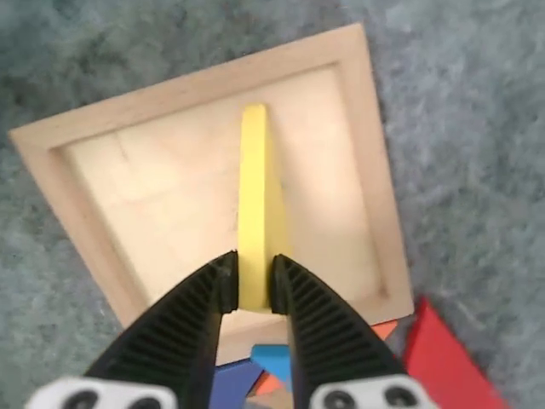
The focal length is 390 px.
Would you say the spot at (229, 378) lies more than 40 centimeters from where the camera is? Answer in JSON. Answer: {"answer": false}
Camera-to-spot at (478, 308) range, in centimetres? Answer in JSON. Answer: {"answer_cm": 18.7}
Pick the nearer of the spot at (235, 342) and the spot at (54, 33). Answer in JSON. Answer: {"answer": "spot at (54, 33)"}
